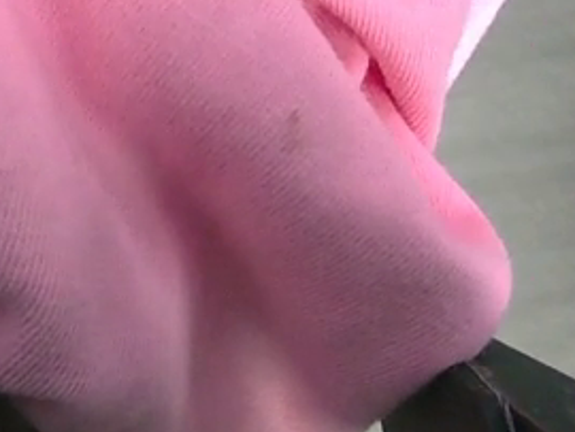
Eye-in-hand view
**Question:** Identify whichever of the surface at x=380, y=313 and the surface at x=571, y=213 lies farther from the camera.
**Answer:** The surface at x=571, y=213

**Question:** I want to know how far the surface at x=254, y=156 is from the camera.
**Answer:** 99 mm

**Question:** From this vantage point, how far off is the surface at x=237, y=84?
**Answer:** 96 mm

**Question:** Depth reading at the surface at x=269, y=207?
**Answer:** 101 mm

